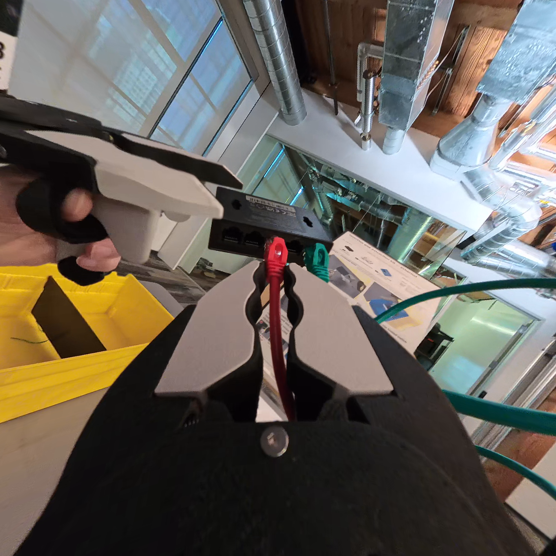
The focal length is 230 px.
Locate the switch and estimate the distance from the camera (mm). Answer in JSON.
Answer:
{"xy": [264, 222], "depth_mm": 153}

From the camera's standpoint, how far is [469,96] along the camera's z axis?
233.9 centimetres

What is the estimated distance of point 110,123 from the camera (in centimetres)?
229.8

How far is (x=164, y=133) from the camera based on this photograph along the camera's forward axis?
273.4 cm

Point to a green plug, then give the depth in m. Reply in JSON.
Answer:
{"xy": [316, 264], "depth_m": 0.151}

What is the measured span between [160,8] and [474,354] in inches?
226.21

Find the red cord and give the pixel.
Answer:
(278, 331)

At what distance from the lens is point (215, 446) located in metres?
0.049

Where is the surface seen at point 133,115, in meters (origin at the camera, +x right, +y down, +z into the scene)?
(-1.492, -1.681, 2.412)

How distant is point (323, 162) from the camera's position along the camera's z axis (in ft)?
10.136

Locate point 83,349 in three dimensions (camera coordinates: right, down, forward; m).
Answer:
(-0.295, 0.108, 0.354)

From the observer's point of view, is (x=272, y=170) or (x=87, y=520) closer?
(x=87, y=520)

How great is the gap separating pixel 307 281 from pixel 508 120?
137.86 inches

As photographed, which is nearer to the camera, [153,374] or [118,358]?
[153,374]

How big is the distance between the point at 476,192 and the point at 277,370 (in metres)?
3.048

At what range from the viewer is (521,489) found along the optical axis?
334.9 centimetres

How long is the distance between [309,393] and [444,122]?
3631 mm

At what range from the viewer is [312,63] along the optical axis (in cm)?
316.8

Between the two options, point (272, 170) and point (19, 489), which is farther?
point (272, 170)

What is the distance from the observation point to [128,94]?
228.6 cm

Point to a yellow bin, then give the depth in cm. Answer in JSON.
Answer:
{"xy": [75, 370], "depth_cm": 29.1}
